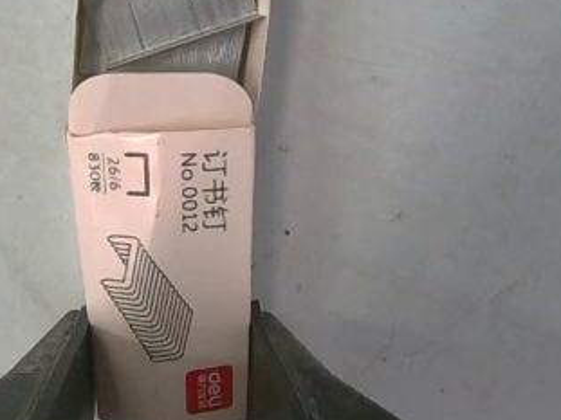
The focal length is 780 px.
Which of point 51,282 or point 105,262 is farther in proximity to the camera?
point 51,282

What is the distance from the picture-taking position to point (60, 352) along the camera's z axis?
0.363 feet

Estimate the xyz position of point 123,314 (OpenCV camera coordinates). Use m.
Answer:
(-0.026, 0.017, 0.124)

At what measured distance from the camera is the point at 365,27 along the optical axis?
140mm

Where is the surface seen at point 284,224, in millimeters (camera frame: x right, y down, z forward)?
(0, 3, 149)

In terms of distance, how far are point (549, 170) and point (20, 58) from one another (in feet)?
0.328

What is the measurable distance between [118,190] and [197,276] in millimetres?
19

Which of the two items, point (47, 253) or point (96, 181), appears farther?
point (47, 253)

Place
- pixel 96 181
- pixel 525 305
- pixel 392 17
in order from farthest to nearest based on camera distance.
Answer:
1. pixel 525 305
2. pixel 392 17
3. pixel 96 181

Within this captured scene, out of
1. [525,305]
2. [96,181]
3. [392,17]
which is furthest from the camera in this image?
[525,305]

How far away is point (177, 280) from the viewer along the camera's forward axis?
0.123 m

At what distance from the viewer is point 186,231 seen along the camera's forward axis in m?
0.120

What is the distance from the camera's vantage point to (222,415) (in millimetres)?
134

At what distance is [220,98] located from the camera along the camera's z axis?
0.390ft

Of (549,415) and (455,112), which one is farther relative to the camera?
(549,415)

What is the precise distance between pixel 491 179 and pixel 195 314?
64 mm

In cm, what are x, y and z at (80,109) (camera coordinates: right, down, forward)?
(-3.1, -1.5, 11.6)

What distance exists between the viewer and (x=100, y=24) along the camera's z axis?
0.119 m

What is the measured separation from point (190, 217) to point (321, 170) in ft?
0.115

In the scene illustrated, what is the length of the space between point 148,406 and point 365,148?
0.199 feet

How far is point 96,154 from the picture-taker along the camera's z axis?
0.116 m

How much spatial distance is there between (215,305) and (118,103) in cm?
3.6

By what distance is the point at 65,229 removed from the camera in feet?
0.462
